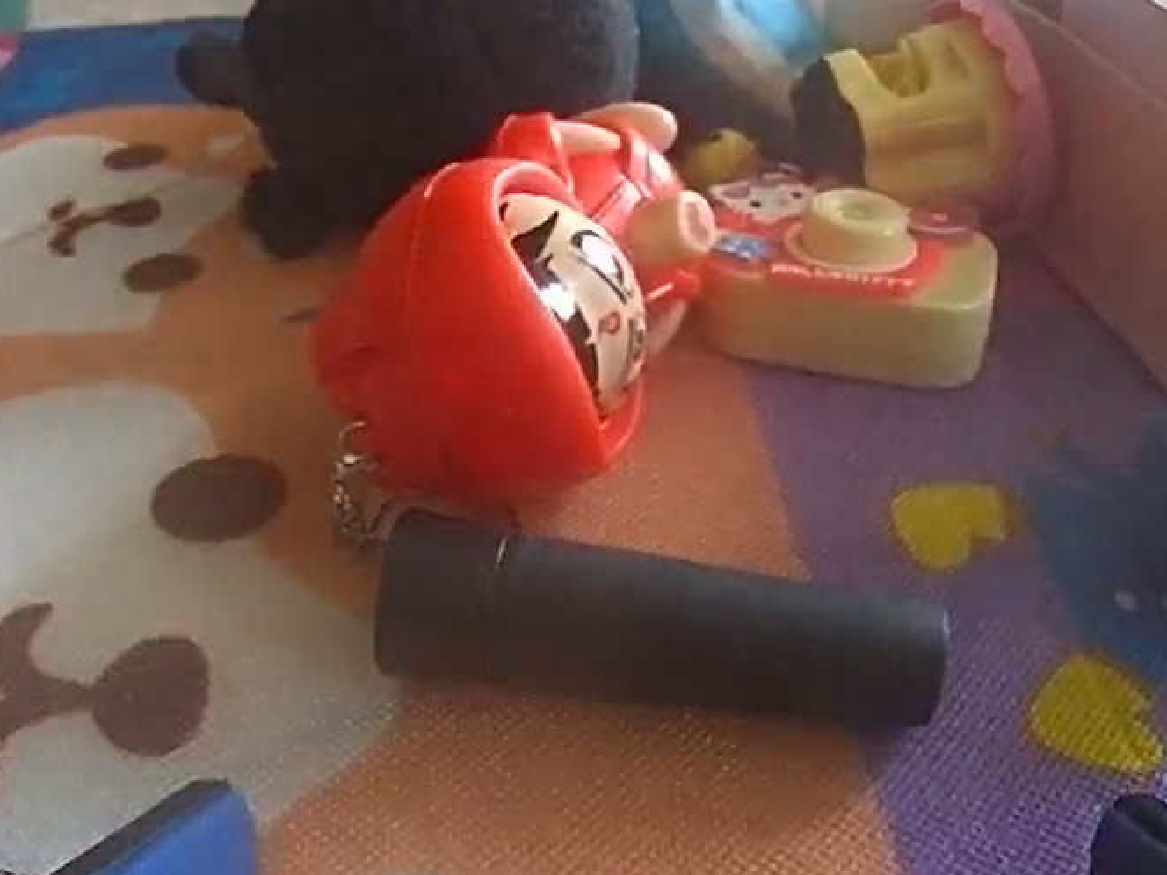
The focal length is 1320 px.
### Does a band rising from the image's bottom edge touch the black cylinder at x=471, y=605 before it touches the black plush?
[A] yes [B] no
[A] yes

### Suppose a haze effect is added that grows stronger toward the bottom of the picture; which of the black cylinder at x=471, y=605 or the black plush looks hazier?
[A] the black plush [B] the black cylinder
[B] the black cylinder

